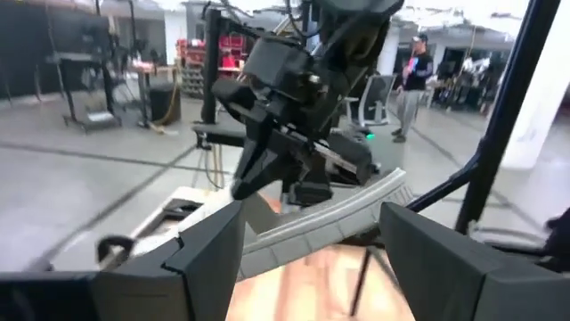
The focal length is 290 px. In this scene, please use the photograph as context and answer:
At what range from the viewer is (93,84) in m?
4.195

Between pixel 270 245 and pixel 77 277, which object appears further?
pixel 270 245

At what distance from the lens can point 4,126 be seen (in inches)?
150.13

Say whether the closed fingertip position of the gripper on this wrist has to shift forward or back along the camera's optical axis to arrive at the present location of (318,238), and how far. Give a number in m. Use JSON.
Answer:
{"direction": "forward", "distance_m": 0.115}

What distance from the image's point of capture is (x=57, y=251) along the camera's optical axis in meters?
1.835

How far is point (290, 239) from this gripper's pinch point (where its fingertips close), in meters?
0.126

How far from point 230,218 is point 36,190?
321.4 centimetres

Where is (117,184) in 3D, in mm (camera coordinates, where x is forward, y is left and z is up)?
(2689, 1599, -196)

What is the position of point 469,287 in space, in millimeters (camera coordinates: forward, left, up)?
(61, -39, -27)

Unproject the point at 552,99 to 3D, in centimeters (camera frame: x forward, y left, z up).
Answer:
(325.8, -302.2, 72.7)

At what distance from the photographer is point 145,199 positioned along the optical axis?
2.498 metres

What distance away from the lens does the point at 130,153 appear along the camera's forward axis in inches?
133.01

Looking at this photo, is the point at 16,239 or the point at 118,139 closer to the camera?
the point at 16,239

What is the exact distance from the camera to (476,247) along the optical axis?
6.9 cm

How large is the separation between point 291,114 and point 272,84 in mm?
45

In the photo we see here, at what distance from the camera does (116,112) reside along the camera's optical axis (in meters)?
4.373

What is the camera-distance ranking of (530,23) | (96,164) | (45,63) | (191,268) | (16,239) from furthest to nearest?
(45,63), (96,164), (16,239), (530,23), (191,268)

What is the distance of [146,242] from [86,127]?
4.300 metres

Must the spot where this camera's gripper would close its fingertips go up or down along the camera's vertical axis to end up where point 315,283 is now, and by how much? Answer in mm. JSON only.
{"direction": "down", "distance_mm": 222}

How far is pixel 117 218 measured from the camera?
2206 millimetres

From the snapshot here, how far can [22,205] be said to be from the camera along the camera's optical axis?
7.359 feet

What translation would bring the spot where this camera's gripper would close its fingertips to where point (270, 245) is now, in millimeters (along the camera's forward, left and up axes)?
(119, 24, -46)

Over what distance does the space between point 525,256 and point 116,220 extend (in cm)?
241.0

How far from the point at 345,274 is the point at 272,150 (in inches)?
17.08

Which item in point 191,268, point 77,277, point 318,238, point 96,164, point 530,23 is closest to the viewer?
point 77,277

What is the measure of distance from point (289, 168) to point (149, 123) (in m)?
4.482

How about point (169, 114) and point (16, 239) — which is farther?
point (169, 114)
